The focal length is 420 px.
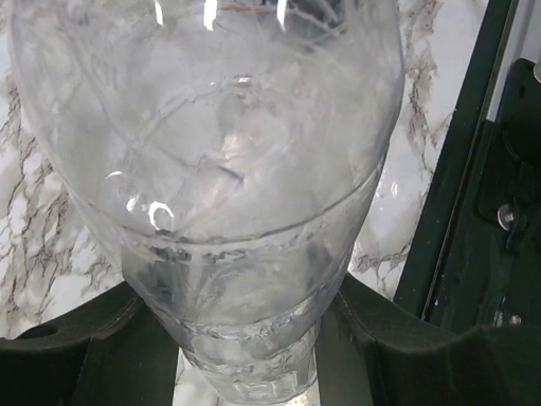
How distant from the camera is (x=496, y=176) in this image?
41.9 cm

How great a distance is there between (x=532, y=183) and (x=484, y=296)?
129 mm

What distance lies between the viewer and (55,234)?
0.350 meters

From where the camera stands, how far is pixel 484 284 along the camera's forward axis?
0.391m

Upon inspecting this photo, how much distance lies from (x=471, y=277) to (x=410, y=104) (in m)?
0.185

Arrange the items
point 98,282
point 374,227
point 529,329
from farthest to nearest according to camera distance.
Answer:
point 374,227, point 98,282, point 529,329

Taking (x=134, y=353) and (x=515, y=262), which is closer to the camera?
(x=134, y=353)

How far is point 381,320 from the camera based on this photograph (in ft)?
0.262

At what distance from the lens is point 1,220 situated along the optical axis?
1.136 ft

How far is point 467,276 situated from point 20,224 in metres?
0.404

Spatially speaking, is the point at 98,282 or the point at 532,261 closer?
the point at 98,282

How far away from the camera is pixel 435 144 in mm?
425

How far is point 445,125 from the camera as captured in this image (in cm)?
43.3

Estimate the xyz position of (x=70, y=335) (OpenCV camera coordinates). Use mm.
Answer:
(-35, 23, 71)

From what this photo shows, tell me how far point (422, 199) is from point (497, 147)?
10.3 cm

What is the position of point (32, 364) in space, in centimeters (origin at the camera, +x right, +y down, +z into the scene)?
(-2.8, 1.9, 4.8)

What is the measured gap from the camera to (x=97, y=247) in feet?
1.153

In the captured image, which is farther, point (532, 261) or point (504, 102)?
point (504, 102)

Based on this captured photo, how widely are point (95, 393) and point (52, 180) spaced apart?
0.342 metres

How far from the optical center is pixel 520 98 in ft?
1.479

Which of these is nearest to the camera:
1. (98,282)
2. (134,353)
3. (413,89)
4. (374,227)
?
(134,353)

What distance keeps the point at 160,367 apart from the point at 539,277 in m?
0.411

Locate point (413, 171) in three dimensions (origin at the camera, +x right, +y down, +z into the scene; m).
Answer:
(0.142, -0.031, 0.413)
